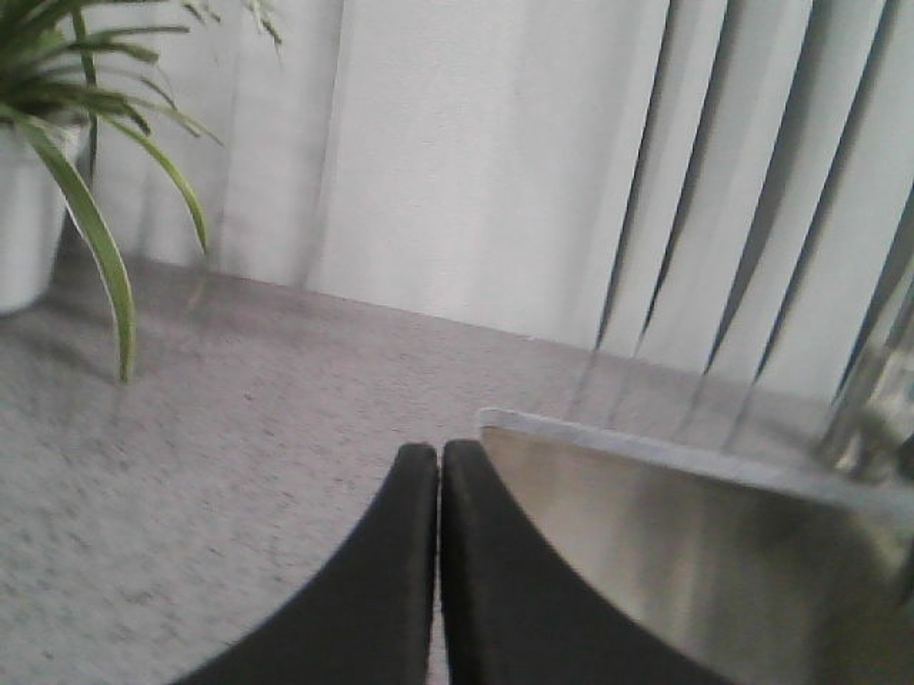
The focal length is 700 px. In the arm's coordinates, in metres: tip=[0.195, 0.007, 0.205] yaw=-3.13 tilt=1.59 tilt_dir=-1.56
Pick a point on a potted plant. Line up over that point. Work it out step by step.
Potted plant: pixel (43, 156)
Spot straight below the gripper: below the image
Offset right in the image ≈ -0.212 m
Offset up in the image ≈ 0.299 m
Image right, in the arm's axes = (cos(yaw), sin(yaw)) = (cos(-3.13), sin(-3.13)) = (-1.000, -0.012)
Image up, in the arm's axes = (-sin(yaw), cos(yaw)) = (0.012, -1.000)
Move = offset right × image right + offset up × image up = -0.212 × (-1.000, -0.012) + 0.299 × (0.012, -1.000) = (0.216, -0.296) m
Target = tip + move = (0.195, 0.007) + (0.216, -0.296) = (0.411, -0.289) m
Distance to move = √(0.216² + (-0.296)²) = 0.366 m
Lined up already (within 0.02 m)? 0.366 ≥ 0.02, so no
